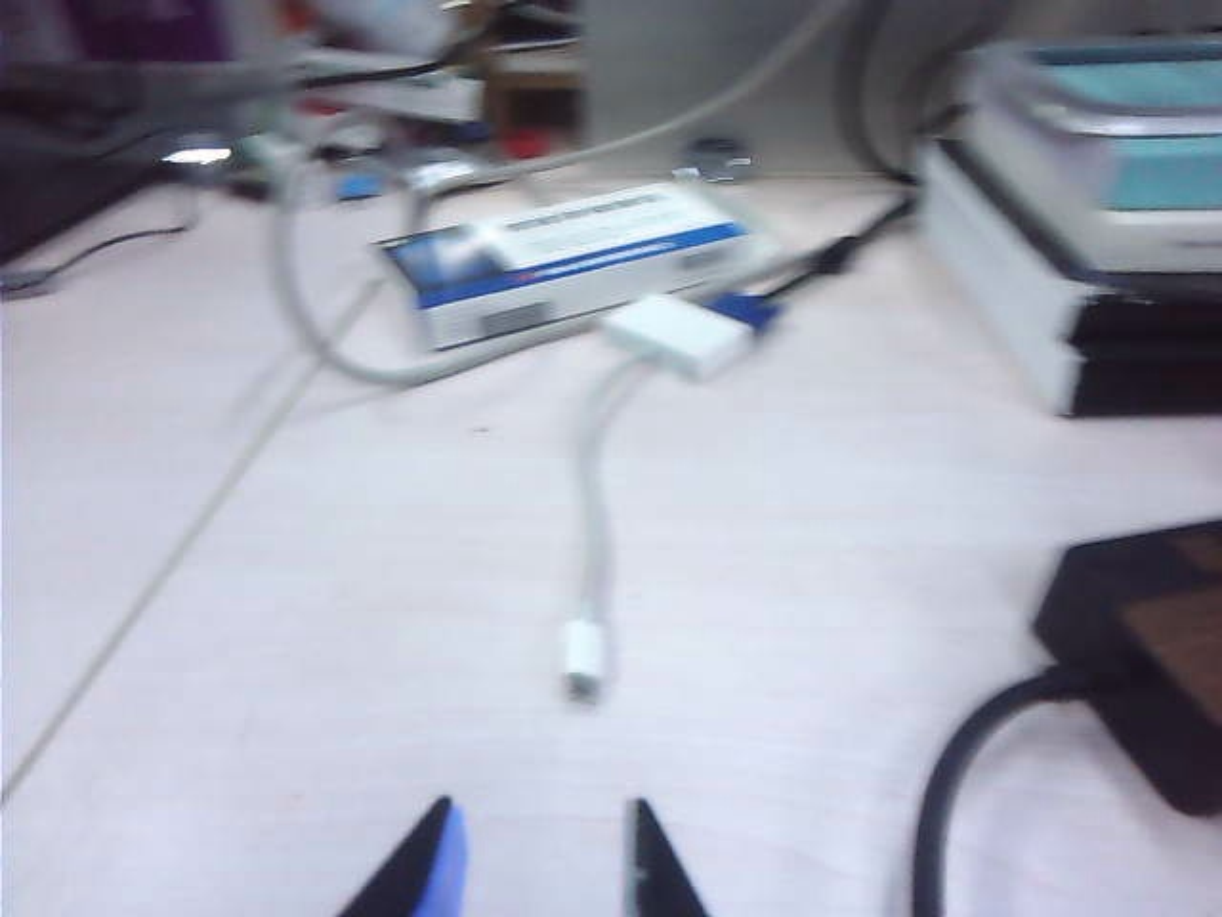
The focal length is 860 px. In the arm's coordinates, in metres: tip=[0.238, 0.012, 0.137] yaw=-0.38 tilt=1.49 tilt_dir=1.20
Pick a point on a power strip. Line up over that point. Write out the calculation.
Power strip: pixel (1144, 650)
Where the gripper would land: below the image
Offset right in the image ≈ 0.134 m
Offset up in the image ≈ 0.100 m
Image right, in the arm's axes = (cos(yaw), sin(yaw)) = (cos(-0.38), sin(-0.38)) = (0.929, -0.371)
Image up, in the arm's axes = (-sin(yaw), cos(yaw)) = (0.371, 0.929)
Move = offset right × image right + offset up × image up = 0.134 × (0.929, -0.371) + 0.100 × (0.371, 0.929) = (0.162, 0.043) m
Target = tip + move = (0.238, 0.012) + (0.162, 0.043) = (0.400, 0.055) m
Length of the move = √(0.162² + 0.043²) = 0.168 m
Lined up before moving (within 0.02 m)? 0.168 ≥ 0.02, so no
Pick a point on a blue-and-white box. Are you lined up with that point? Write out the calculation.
Blue-and-white box: pixel (575, 258)
Where the gripper would land: below the image
Offset right in the image ≈ -0.025 m
Offset up in the image ≈ 0.366 m
Image right, in the arm's axes = (cos(yaw), sin(yaw)) = (cos(-0.38), sin(-0.38)) = (0.929, -0.371)
Image up, in the arm's axes = (-sin(yaw), cos(yaw)) = (0.371, 0.929)
Move = offset right × image right + offset up × image up = -0.025 × (0.929, -0.371) + 0.366 × (0.371, 0.929) = (0.113, 0.349) m
Target = tip + move = (0.238, 0.012) + (0.113, 0.349) = (0.351, 0.361) m
Length of the move = √(0.113² + 0.349²) = 0.367 m
Lined up (within 0.02 m)? 0.367 ≥ 0.02, so no
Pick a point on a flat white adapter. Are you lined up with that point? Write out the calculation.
Flat white adapter: pixel (680, 341)
Where the gripper would land: below the image
Offset right in the image ≈ 0.025 m
Offset up in the image ≈ 0.292 m
Image right, in the arm's axes = (cos(yaw), sin(yaw)) = (cos(-0.38), sin(-0.38)) = (0.929, -0.371)
Image up, in the arm's axes = (-sin(yaw), cos(yaw)) = (0.371, 0.929)
Move = offset right × image right + offset up × image up = 0.025 × (0.929, -0.371) + 0.292 × (0.371, 0.929) = (0.132, 0.262) m
Target = tip + move = (0.238, 0.012) + (0.132, 0.262) = (0.370, 0.274) m
Length of the move = √(0.132² + 0.262²) = 0.293 m
Lined up (within 0.02 m)? 0.293 ≥ 0.02, so no
